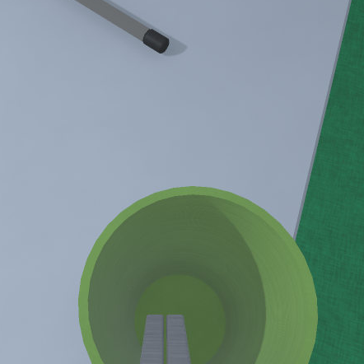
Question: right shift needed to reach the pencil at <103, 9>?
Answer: no

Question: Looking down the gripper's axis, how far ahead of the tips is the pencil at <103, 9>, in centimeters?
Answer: 23.0

